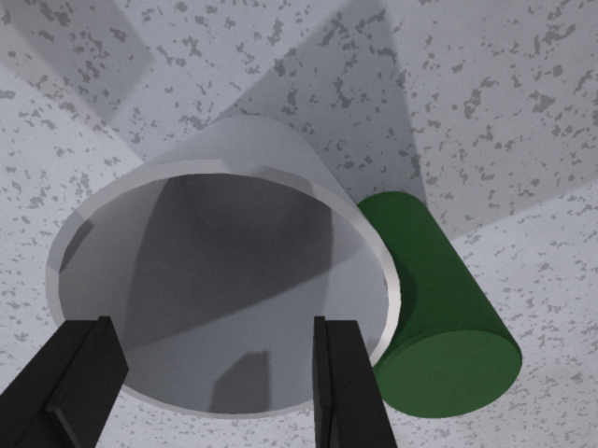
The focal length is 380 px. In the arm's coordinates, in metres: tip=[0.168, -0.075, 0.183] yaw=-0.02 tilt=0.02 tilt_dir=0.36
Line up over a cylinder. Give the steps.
Cylinder: pixel (437, 320)
Going straight down, the gripper lands at: (250, 173)
Gap right in the image ≈ 0.057 m
Gap up in the image ≈ -0.011 m
Image right, in the arm's axes = (cos(yaw), sin(yaw)) = (cos(-0.02), sin(-0.02)) = (1.000, -0.020)
Image up, in the arm's axes = (-sin(yaw), cos(yaw)) = (0.020, 1.000)
Move = gap right · image right + gap up · image up = 0.057 · (1.000, -0.020) + (-0.011) · (0.020, 1.000) = (0.057, -0.012) m
Target = tip + move = (0.168, -0.075) + (0.057, -0.012) = (0.225, -0.087) m
Length of the move = √(0.057² + (-0.012)²) = 0.058 m
Lined up before moving (within 0.02 m)? 0.058 ≥ 0.02, so no
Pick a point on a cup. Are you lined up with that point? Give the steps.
Cup: pixel (224, 270)
Going straight down, the gripper lands at: (250, 173)
Gap right in the image ≈ -0.011 m
Gap up in the image ≈ -0.036 m
Image right, in the arm's axes = (cos(yaw), sin(yaw)) = (cos(-0.02), sin(-0.02)) = (1.000, -0.020)
Image up, in the arm's axes = (-sin(yaw), cos(yaw)) = (0.020, 1.000)
Move = gap right · image right + gap up · image up = -0.011 · (1.000, -0.020) + (-0.036) · (0.020, 1.000) = (-0.012, -0.036) m
Target = tip + move = (0.168, -0.075) + (-0.012, -0.036) = (0.156, -0.111) m
Length of the move = √((-0.012)² + (-0.036)²) = 0.038 m
Lined up (within 0.02 m)? 0.038 ≥ 0.02, so no
